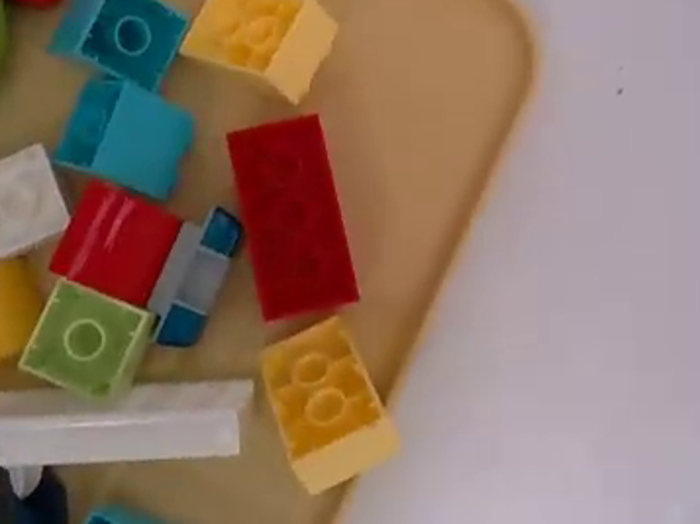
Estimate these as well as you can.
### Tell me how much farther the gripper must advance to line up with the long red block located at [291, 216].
Roughly 15.6 cm.

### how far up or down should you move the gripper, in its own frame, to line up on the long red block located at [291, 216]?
Go 4.7 cm down.

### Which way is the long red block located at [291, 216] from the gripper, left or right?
Should be left.

